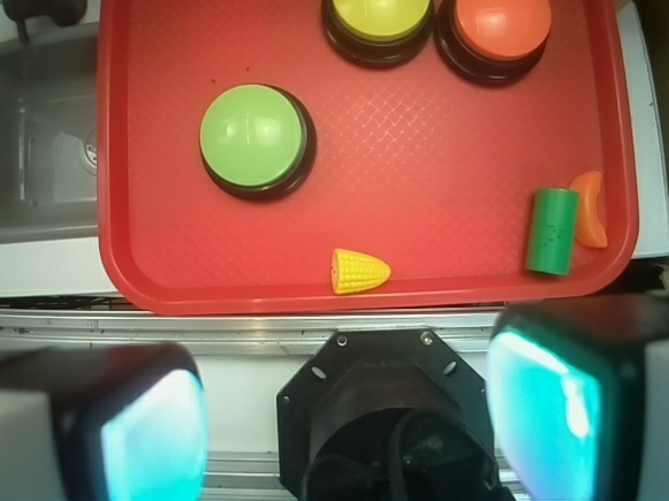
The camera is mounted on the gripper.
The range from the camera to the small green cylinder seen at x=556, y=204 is 27 cm.
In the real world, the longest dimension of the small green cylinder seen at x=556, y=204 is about 6 cm.
